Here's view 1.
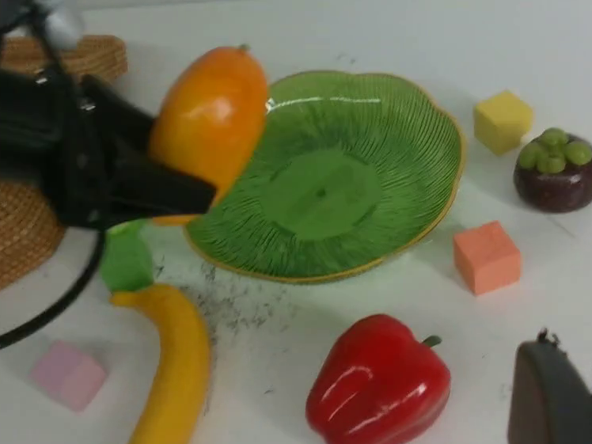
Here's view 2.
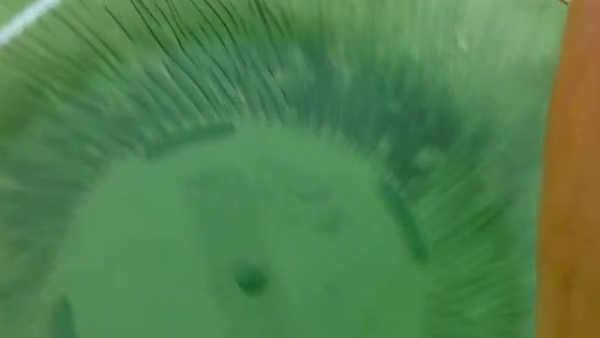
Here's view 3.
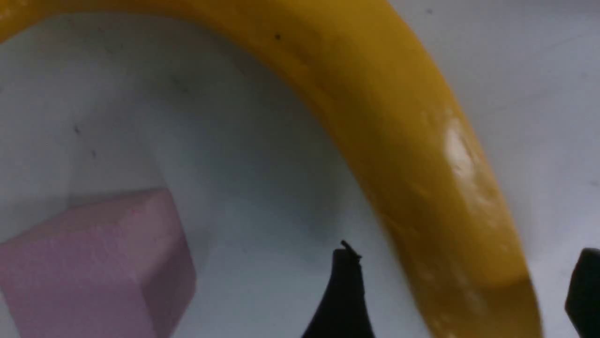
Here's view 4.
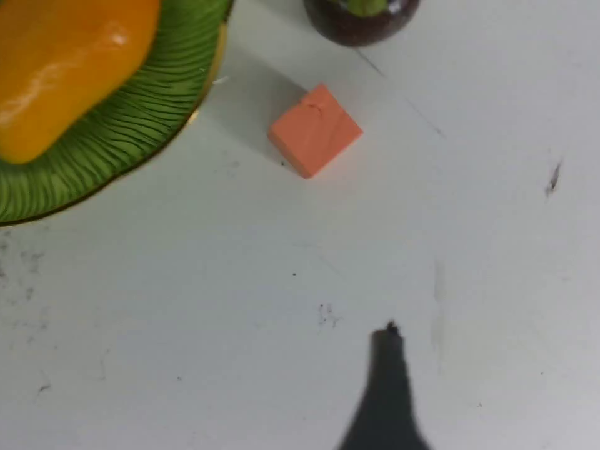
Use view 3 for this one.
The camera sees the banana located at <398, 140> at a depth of 90 millimetres.
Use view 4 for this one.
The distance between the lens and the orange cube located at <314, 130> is 291 millimetres.
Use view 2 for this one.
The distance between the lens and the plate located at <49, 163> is 306 millimetres.
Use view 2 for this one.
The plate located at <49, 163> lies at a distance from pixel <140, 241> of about 37 millimetres.
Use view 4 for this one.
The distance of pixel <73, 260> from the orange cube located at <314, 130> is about 153 millimetres.
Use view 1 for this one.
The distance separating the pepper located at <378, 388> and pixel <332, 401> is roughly 30 millimetres.
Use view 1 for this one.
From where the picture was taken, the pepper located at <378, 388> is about 429 millimetres away.
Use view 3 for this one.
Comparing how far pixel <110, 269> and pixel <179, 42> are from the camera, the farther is pixel <179, 42>.
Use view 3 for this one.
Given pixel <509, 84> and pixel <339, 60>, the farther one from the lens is pixel <509, 84>.
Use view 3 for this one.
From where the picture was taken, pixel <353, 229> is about 130 millimetres away.
